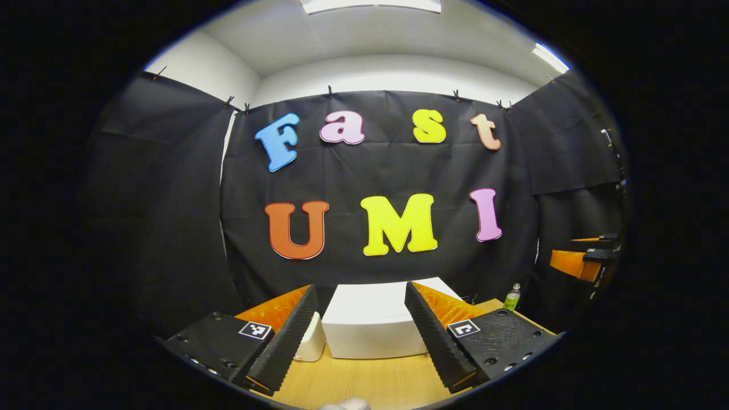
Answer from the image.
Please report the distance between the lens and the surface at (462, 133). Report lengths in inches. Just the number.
32.3

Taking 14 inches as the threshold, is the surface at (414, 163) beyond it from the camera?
Yes

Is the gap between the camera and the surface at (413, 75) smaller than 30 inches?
No

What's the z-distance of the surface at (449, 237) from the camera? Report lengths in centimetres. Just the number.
76.1

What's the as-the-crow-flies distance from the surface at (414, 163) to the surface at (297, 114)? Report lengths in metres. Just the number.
0.674

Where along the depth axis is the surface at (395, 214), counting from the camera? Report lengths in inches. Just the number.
31.0

